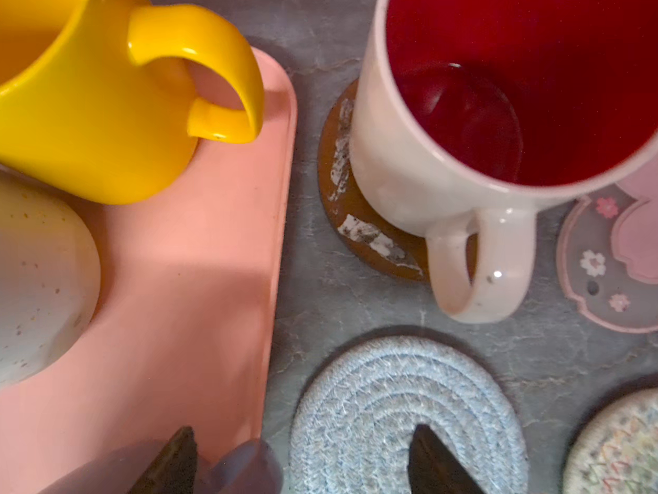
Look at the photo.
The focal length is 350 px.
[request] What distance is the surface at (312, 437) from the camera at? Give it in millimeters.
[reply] 165
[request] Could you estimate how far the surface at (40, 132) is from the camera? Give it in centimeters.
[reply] 9.6
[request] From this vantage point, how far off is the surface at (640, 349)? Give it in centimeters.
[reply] 18.5
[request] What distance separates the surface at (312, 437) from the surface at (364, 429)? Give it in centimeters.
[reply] 2.4
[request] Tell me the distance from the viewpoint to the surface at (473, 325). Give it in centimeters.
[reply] 18.2
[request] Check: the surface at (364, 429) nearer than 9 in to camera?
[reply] Yep.
